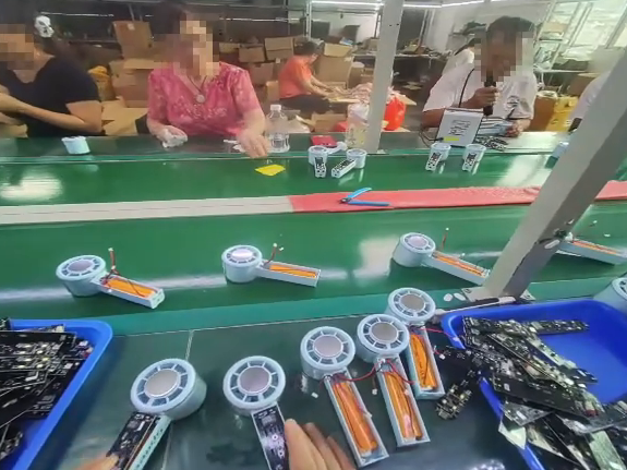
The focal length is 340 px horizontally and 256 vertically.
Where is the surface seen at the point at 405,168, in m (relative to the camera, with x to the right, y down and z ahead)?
(0.285, -0.279, 1.042)

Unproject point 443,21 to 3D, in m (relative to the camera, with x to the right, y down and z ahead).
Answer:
(1.825, -4.000, 4.405)

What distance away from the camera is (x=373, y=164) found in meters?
1.000

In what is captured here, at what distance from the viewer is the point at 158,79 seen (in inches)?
42.52

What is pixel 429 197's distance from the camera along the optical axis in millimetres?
801

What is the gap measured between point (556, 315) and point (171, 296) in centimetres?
55.3

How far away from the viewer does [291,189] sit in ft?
3.676

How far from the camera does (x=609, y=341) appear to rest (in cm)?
46.8

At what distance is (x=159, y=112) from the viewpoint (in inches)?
45.68

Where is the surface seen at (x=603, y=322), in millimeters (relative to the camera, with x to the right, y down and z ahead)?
(399, 159, 491)

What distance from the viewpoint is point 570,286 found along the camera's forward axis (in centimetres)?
55.1

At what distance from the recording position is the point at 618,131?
0.300 meters

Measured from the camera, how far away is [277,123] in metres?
3.108

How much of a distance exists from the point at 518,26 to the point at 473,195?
915 millimetres
